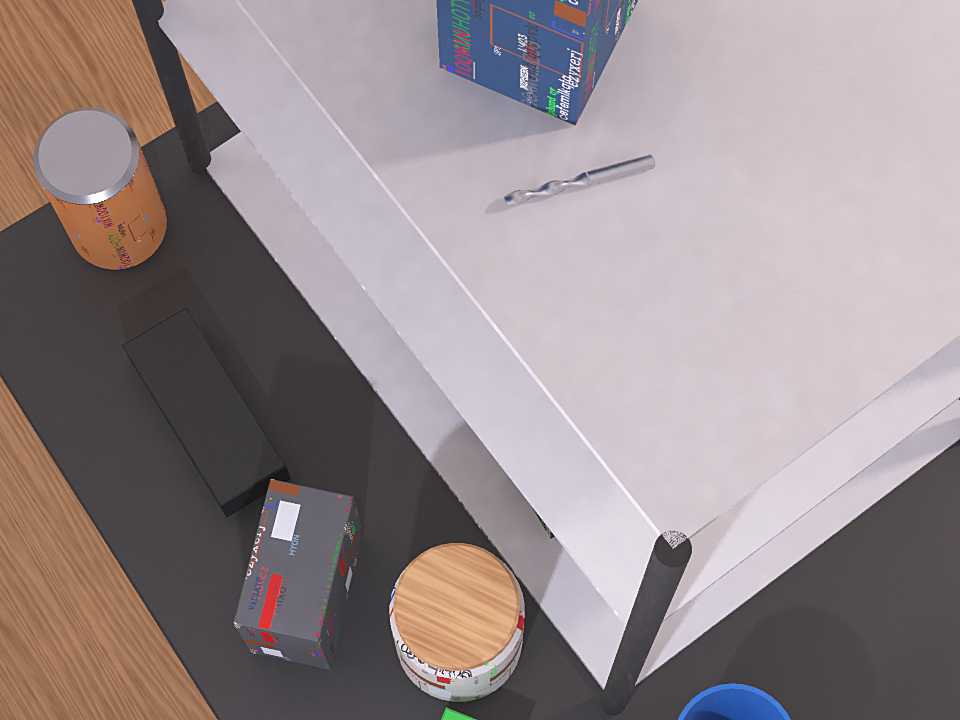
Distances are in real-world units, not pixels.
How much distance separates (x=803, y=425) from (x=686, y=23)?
199 mm

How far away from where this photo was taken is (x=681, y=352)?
0.883 metres

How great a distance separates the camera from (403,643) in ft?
3.866

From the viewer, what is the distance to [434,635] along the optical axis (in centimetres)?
116.3

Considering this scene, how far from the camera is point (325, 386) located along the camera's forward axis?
133.1 cm

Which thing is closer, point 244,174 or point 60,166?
point 60,166

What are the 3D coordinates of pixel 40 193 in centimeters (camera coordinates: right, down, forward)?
(-51.8, -19.6, 237.0)

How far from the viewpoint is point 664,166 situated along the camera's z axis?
0.911 meters

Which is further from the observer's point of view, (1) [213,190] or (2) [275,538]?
(1) [213,190]

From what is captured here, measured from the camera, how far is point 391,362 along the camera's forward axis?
4.360 ft

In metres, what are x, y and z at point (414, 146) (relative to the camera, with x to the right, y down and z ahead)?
(-0.030, -0.097, 0.915)

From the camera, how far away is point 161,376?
129.9 cm

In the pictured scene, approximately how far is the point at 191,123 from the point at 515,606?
38.7 cm

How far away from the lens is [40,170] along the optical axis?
49.15 inches

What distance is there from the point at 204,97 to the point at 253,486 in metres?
1.212

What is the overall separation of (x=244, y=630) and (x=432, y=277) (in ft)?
0.813
